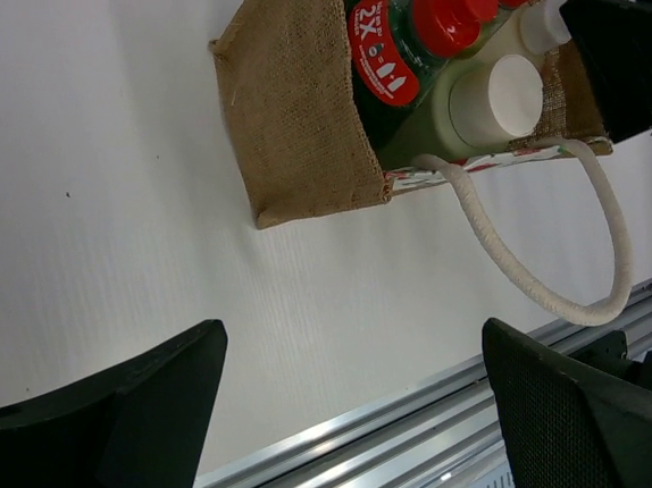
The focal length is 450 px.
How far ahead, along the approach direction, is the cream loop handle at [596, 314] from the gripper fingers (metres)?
Around 0.056 metres forward.
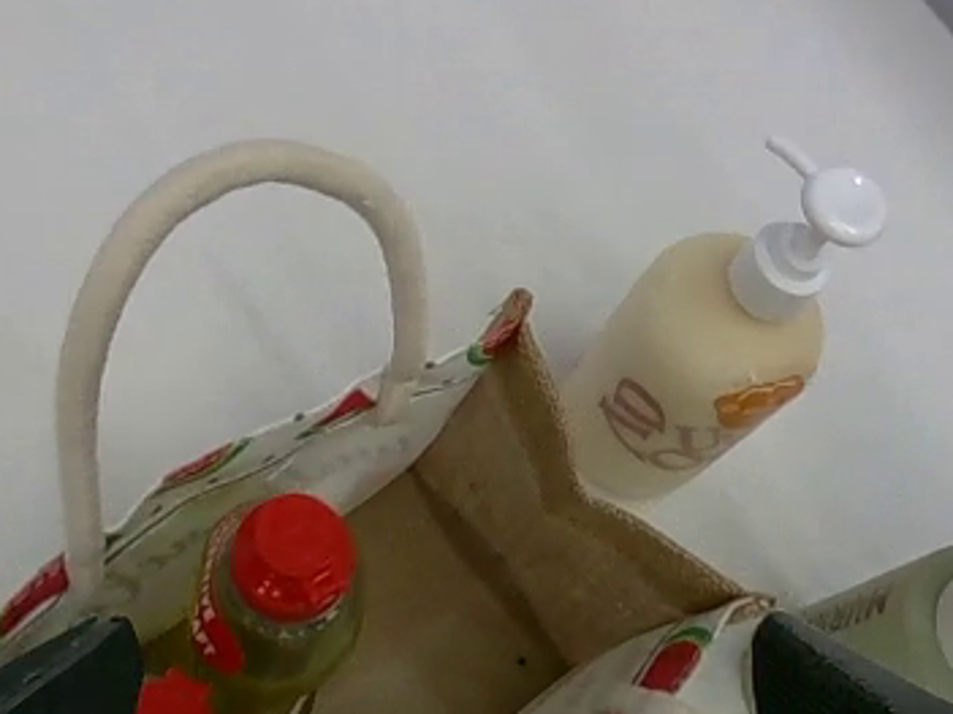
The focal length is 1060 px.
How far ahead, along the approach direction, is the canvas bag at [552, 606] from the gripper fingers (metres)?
Around 0.154 metres forward.
